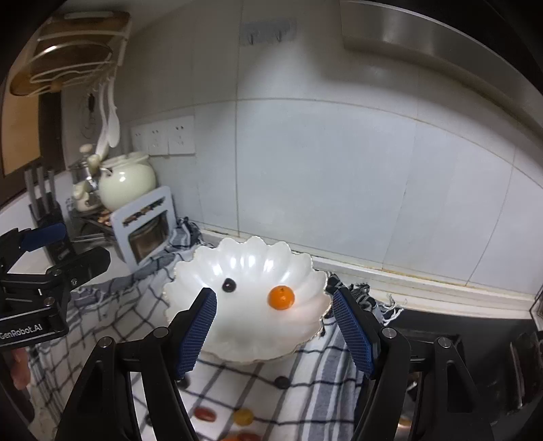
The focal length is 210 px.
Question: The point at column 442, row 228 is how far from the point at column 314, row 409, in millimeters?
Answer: roughly 389 millimeters

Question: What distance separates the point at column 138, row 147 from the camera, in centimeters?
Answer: roughly 47 centimeters

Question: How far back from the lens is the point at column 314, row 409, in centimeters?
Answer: roughly 20 centimeters

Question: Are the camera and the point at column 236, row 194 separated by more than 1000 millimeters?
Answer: nope

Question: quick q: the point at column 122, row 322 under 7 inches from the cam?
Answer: nope

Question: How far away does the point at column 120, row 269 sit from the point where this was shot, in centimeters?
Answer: roughly 43 centimeters

